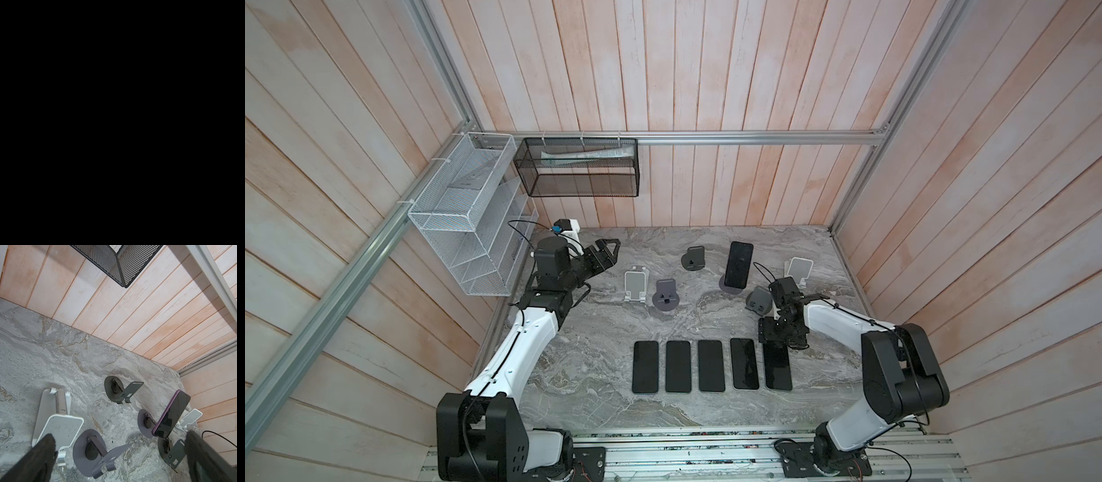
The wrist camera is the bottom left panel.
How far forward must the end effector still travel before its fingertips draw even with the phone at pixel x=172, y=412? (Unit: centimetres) 26.5 centimetres
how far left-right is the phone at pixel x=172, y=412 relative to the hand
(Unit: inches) 6.3 inches right
